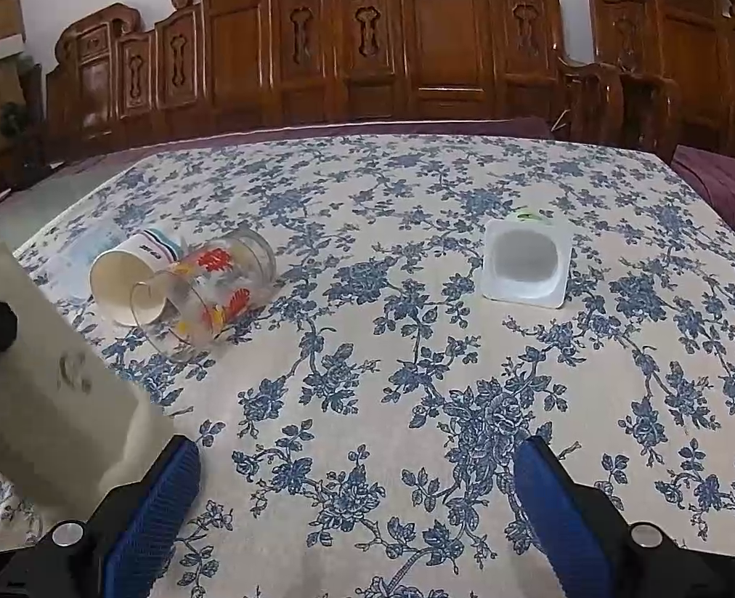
Q: What's the depth of the point at (473, 85) in this frame, in inches? Round it.
A: 47 inches.
Q: The floral tablecloth at (432, 415) — depth, in inches? Round it.
A: 10 inches.
Q: How far away from the viewer does the point at (419, 536) sit, in inches? Round it.
A: 7 inches.
Q: The point at (720, 343) farther than the point at (258, 559) by, in inches? Round it.
A: 3 inches.
Q: Checking: how far is the point at (407, 158) from the floral tablecloth at (432, 415), in inches? Round it.
A: 18 inches.
Q: As seen in the photo, which lies farther from the camera: the point at (407, 158) or the point at (577, 90)?
A: The point at (577, 90).
Q: From the camera, how far is the point at (77, 67), in inches? Round it.
A: 57 inches.
